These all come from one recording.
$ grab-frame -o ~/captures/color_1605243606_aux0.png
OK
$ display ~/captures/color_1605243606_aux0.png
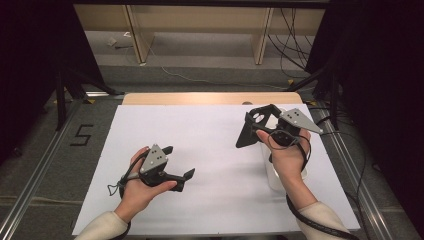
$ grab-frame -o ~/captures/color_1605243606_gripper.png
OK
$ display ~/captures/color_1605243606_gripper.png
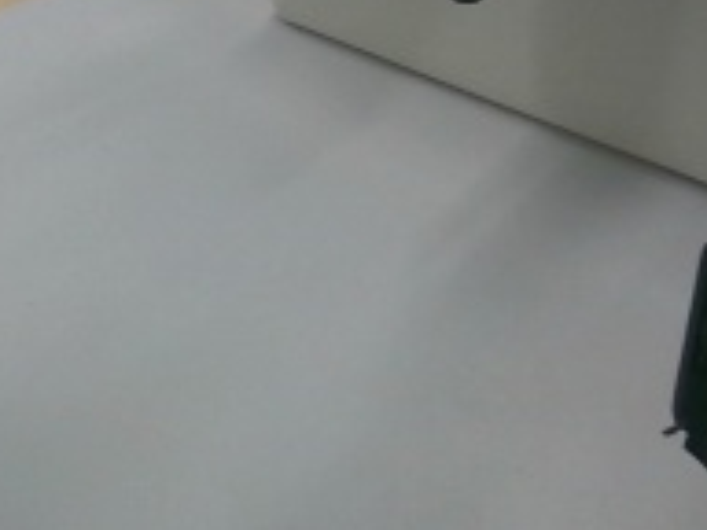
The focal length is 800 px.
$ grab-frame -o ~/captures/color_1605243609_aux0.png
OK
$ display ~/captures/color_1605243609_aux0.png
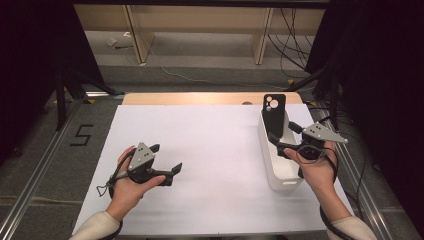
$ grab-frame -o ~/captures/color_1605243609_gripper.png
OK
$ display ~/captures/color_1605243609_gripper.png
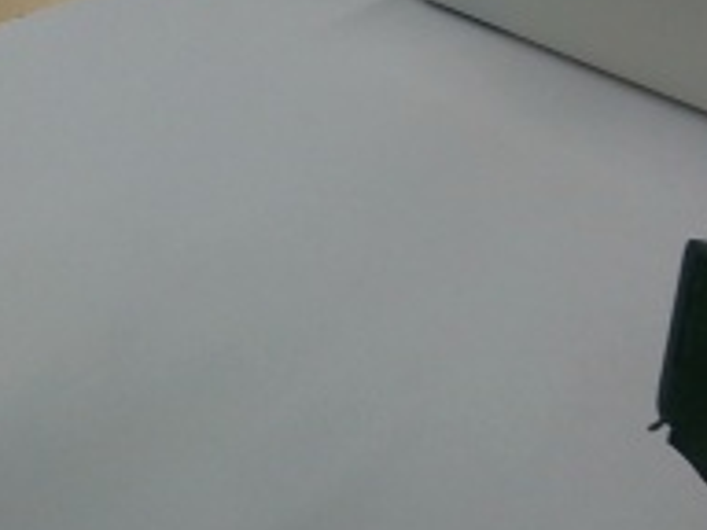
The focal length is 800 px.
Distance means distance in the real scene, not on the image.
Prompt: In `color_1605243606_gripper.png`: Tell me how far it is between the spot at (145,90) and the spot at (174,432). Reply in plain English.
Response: The spot at (145,90) and the spot at (174,432) are 195 mm apart.

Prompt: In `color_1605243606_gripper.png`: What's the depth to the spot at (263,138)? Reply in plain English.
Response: Along the camera's viewing axis, the spot at (263,138) is 348 mm out.

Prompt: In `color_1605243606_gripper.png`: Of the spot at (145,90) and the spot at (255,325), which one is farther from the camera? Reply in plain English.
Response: Of the spot at (255,325) and the spot at (145,90), the one sitting further away is the spot at (145,90).

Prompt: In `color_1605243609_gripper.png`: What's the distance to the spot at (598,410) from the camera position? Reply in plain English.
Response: Relative to the camera, the spot at (598,410) sits at a depth of 250 mm.

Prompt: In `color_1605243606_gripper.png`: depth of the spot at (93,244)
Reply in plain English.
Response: Along the camera's viewing axis, the spot at (93,244) is 286 mm out.

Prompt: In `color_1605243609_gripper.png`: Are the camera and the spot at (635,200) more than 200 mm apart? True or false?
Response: True

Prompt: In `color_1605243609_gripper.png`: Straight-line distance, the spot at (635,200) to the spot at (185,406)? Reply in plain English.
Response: The spot at (185,406) lies at a distance from the spot at (635,200) of about 196 mm.

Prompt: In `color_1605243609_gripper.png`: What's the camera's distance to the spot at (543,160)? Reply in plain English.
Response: The spot at (543,160) appears at a camera distance of 341 mm.

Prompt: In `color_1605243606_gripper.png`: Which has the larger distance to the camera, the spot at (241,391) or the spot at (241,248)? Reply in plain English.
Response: Looking at the spot at (241,391) and the spot at (241,248), the one further back is the spot at (241,248).

